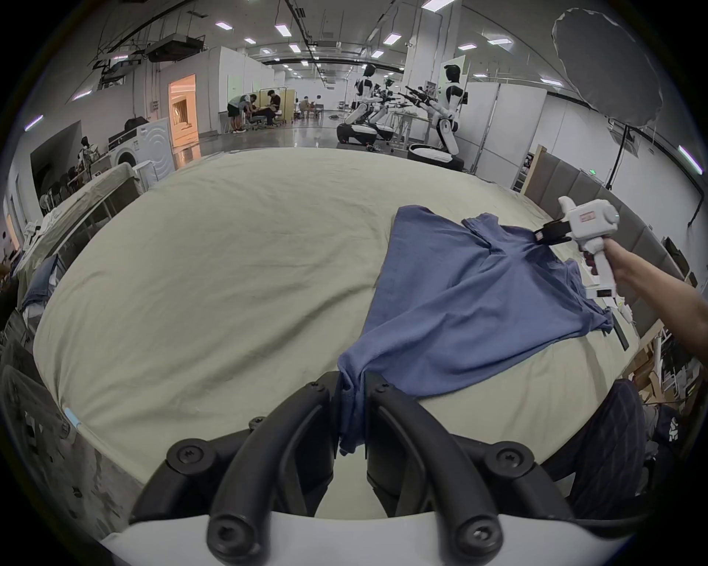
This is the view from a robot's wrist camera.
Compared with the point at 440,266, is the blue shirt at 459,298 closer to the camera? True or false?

True.

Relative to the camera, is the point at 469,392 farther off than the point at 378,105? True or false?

False.

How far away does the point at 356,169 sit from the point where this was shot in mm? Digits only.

652

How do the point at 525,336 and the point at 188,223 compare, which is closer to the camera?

point at 525,336

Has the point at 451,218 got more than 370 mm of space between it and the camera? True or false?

True.

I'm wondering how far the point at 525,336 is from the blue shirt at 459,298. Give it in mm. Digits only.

127

